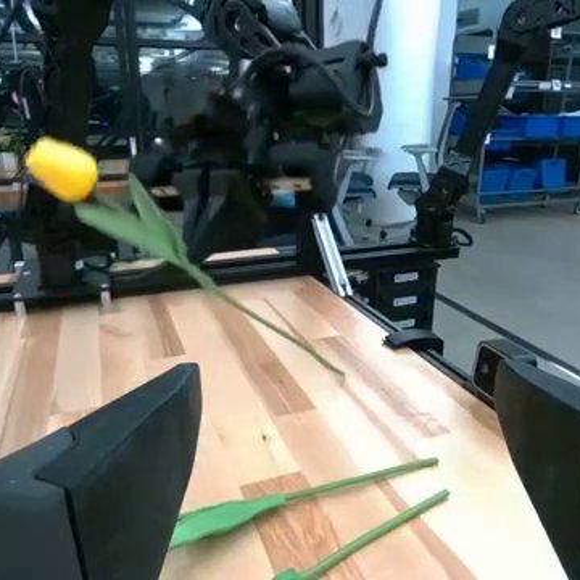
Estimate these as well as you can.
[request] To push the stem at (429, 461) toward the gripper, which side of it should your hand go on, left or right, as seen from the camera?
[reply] right
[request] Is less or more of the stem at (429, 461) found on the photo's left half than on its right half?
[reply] less
